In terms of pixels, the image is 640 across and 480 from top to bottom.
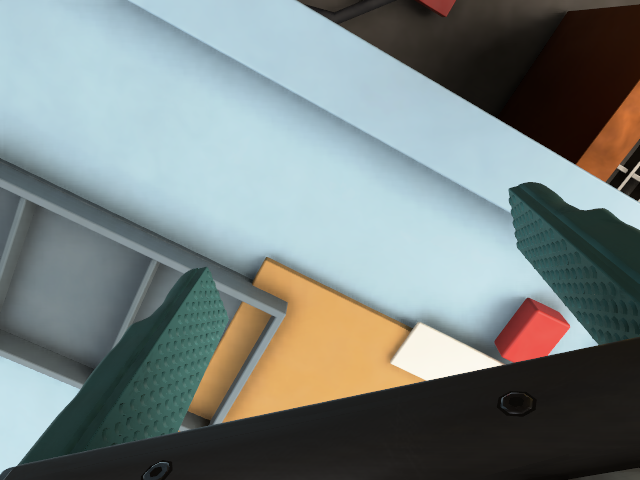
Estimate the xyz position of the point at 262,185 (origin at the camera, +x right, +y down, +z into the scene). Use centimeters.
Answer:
(-5.2, -5.0, 45.9)

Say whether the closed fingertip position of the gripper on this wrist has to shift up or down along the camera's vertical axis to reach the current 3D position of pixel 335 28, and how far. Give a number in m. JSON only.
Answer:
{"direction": "up", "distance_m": 0.166}

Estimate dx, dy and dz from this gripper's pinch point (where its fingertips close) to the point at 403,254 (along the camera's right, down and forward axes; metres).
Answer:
(0.065, 0.007, 0.296)

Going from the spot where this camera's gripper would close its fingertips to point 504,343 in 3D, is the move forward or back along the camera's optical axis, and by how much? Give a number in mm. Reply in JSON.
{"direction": "forward", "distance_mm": 309}

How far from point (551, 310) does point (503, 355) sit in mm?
64

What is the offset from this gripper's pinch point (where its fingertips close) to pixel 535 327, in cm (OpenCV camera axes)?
(18.9, 7.6, 29.1)

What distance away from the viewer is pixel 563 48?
100.7cm

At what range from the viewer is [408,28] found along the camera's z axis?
3.592 ft

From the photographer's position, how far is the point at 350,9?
3.461 feet

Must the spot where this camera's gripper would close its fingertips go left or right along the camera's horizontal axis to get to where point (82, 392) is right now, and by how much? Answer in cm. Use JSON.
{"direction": "left", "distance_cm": 7.3}

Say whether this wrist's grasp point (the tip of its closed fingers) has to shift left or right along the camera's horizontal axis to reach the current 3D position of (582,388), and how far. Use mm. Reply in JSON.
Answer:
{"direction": "right", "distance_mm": 18}

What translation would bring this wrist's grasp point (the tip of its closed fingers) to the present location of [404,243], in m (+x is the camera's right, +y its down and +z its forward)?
(0.066, -0.003, 0.292)

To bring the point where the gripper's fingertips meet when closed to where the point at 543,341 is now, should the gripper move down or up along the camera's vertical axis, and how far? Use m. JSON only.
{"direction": "down", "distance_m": 0.090}

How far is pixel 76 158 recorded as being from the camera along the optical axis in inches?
17.84

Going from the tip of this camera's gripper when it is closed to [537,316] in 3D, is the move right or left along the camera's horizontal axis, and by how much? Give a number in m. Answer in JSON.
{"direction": "right", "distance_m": 0.189}

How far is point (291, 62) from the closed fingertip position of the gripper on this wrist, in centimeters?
25.2

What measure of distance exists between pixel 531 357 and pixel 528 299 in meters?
0.056

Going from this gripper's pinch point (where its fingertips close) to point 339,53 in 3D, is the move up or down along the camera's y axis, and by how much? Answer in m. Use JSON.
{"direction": "up", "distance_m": 0.149}

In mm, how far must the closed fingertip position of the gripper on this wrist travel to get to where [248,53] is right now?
261

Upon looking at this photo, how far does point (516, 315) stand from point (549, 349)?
0.043 m
